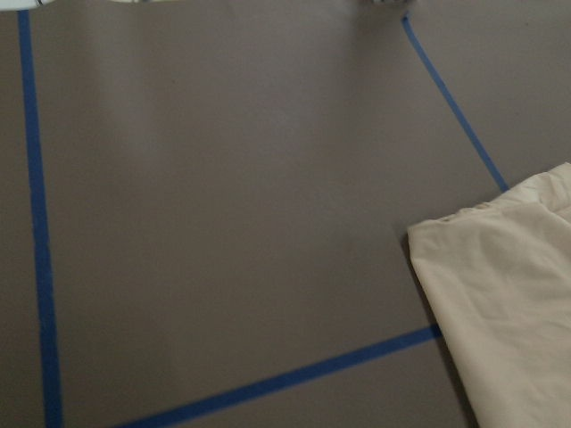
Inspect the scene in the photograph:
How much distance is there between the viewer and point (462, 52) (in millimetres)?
483

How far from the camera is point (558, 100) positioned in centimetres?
47.6

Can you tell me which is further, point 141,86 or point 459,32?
point 459,32

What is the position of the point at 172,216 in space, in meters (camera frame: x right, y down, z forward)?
(-0.088, 0.000, 0.322)

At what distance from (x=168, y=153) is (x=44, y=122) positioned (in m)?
0.103

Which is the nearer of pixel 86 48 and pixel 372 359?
pixel 372 359

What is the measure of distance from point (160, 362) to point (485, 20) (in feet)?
1.768

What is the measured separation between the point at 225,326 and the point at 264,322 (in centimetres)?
2.8

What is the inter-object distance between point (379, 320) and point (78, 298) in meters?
0.214

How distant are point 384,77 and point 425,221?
0.569 ft

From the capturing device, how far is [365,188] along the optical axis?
367 mm

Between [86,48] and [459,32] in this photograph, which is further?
[459,32]

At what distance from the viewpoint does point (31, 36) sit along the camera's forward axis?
0.378m

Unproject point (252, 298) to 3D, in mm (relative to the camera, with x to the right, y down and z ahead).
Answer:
(-24, 60, 302)

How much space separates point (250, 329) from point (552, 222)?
0.281 meters

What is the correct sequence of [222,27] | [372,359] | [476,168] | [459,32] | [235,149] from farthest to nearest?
[459,32] > [222,27] > [476,168] > [235,149] > [372,359]

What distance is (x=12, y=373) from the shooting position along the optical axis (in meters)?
0.253

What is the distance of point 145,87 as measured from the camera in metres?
0.375

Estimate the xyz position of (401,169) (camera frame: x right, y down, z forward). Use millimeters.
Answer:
(107, -43, 385)

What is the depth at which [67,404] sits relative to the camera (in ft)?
0.825

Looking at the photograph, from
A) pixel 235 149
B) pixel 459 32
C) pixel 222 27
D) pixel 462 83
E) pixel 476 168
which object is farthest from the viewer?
pixel 459 32

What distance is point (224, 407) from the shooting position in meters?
0.266

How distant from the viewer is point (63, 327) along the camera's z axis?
27.1 centimetres
